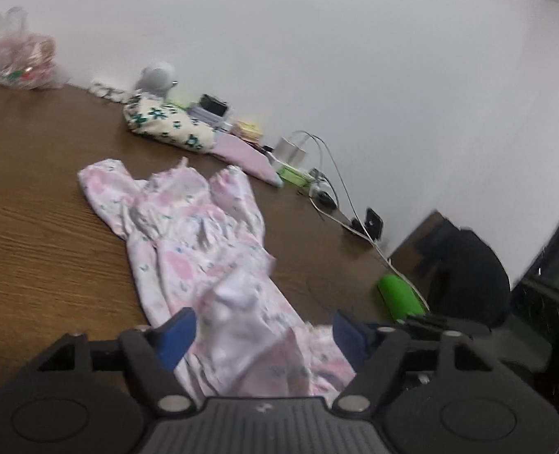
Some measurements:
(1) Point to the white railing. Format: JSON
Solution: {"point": null}
(2) Distance of the brown wood-grain bench at x=19, y=208 from the lens, in centimetres? Format: JSON
Solution: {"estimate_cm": 19.5}
(3) What's the z-distance of the folded green-flowered cloth from the camera, in centimetres? Format: JSON
Solution: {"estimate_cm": 48.8}
(4) How far from the surface at x=405, y=58 is the surface at x=332, y=441, in centimetres? Format: JSON
Solution: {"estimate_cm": 109.3}
(5) Estimate the distance from the camera to the pink floral garment at x=191, y=241. (Unit: centimetres) Format: JSON
Solution: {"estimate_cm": 27.0}
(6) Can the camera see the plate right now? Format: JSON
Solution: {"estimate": false}
